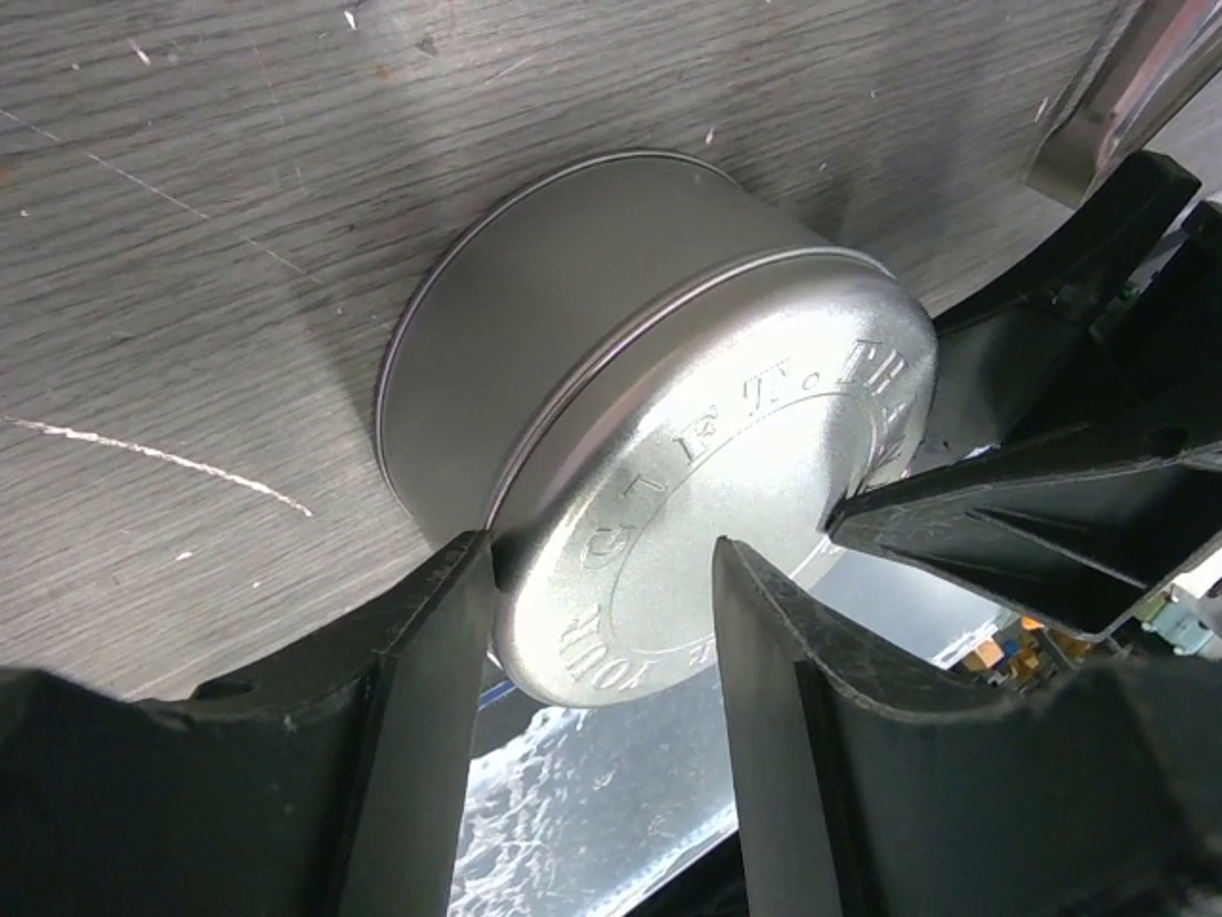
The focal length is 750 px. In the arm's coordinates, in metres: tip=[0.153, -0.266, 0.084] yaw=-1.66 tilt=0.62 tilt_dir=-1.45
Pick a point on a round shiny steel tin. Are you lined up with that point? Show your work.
Round shiny steel tin: at (638, 371)
Going straight down, the gripper lands at: (596, 543)
Error right in the image ≈ 0.014 m
Error up in the image ≈ 0.032 m
Image right, in the arm's axes = (cos(yaw), sin(yaw)) = (cos(-1.66), sin(-1.66)) = (-0.089, -0.996)
Image up, in the arm's axes = (-sin(yaw), cos(yaw)) = (0.996, -0.089)
Move = error right * image right + error up * image up = 0.014 * (-0.089, -0.996) + 0.032 * (0.996, -0.089) = (0.031, -0.017) m
Goal = tip + move = (0.153, -0.266) + (0.031, -0.017) = (0.184, -0.283) m
Distance to move = sqrt(0.031^2 + (-0.017)^2) = 0.035 m
Lined up (within 0.02 m)? 0.035 >= 0.02, so no
